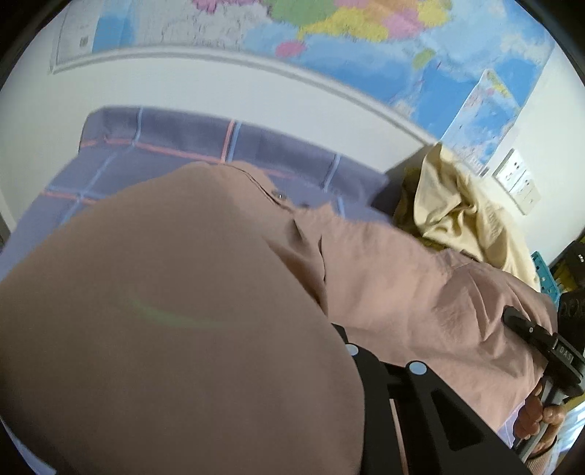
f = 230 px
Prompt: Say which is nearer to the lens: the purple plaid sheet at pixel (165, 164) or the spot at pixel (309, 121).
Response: The purple plaid sheet at pixel (165, 164) is nearer the lens.

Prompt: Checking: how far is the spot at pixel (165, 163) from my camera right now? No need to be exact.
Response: That's 251 millimeters.

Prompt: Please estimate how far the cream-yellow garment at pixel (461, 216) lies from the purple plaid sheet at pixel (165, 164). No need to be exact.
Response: Just about 424 millimeters.

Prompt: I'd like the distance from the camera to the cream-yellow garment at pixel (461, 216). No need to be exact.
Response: That's 261 millimeters.

